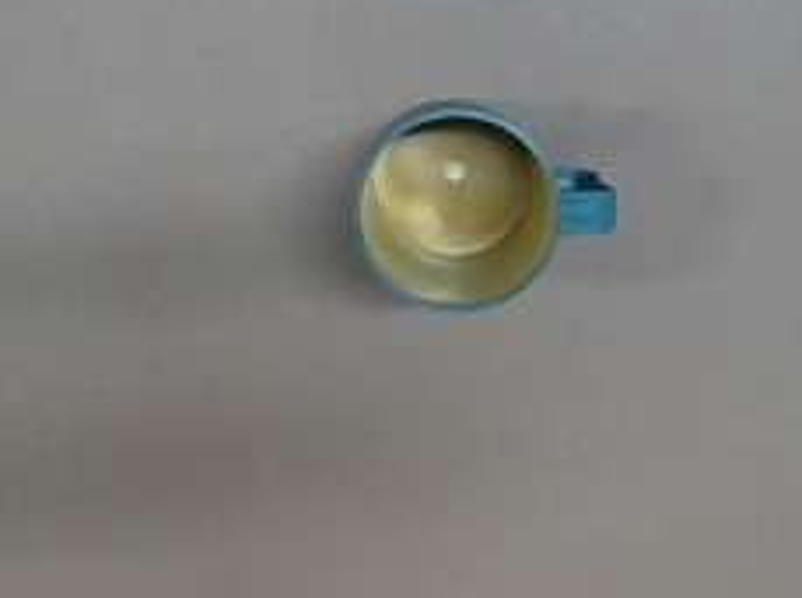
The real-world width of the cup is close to 9.7 centimeters.
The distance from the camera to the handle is 60.0 centimeters.
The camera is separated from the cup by 62.8 centimeters.
